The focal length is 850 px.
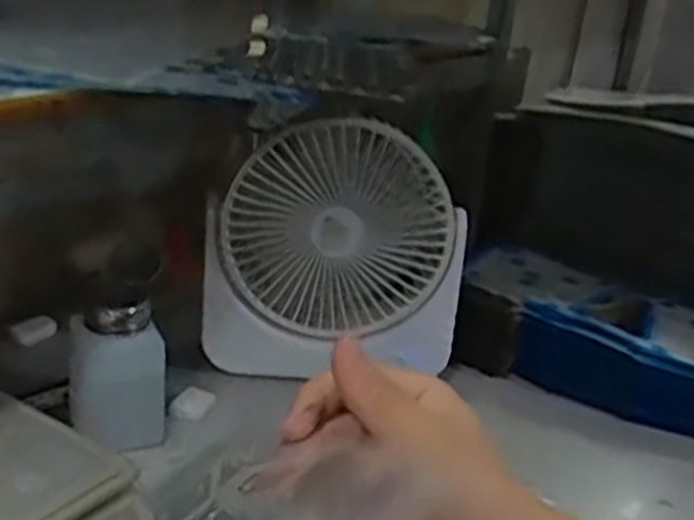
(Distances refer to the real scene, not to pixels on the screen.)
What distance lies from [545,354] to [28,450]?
1.347 ft

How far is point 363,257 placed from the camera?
62.8 cm

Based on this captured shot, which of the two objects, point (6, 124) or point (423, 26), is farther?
point (423, 26)

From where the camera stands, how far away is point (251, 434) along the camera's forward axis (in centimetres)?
59.3

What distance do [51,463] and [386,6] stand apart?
2.175 feet

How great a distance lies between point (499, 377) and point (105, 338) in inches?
12.93

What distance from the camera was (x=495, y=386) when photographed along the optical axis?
68.6 centimetres

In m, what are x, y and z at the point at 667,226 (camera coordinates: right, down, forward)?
(0.308, -0.032, 0.823)

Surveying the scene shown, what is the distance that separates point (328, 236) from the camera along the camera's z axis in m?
0.620

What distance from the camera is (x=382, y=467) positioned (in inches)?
14.02

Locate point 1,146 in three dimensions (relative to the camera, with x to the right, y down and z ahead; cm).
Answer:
(-14.3, -4.7, 35.2)

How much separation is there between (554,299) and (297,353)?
0.757 ft

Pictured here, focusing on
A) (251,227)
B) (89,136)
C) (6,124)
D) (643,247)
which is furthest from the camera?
(643,247)

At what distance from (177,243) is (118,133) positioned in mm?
424

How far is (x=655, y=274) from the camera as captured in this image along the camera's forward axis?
0.772m

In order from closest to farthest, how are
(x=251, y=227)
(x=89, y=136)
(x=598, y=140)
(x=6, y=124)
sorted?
(x=6, y=124)
(x=89, y=136)
(x=251, y=227)
(x=598, y=140)

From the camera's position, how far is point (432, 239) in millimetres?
641

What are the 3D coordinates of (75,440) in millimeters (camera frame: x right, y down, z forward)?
(-145, 96, 454)

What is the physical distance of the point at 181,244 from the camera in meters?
0.816

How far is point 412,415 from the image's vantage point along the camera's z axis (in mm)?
363

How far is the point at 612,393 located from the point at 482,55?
0.957 feet

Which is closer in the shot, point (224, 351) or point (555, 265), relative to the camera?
point (224, 351)

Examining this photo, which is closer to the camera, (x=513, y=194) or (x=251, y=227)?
(x=251, y=227)
